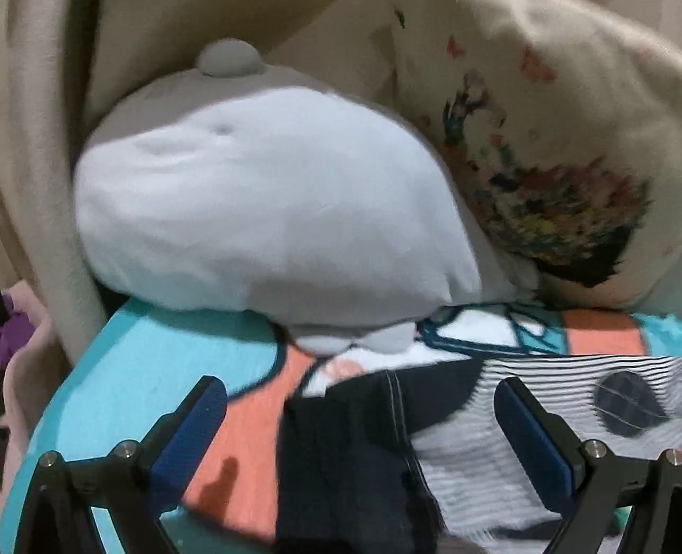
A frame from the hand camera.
Of the surface at <366, 544> and the surface at <490, 325>, the camera is farther from the surface at <490, 325>.
In this photo, of the surface at <608, 261> and the surface at <563, 483>, the more distant one is the surface at <608, 261>.
Relative to the camera, the surface at <365, 448> sits at a depth of 0.168 meters.
As far as I can tell, the surface at <252, 184> is 0.193 meters from the camera.
The estimated depth of the surface at <381, 223> from the camera is 0.205 meters.
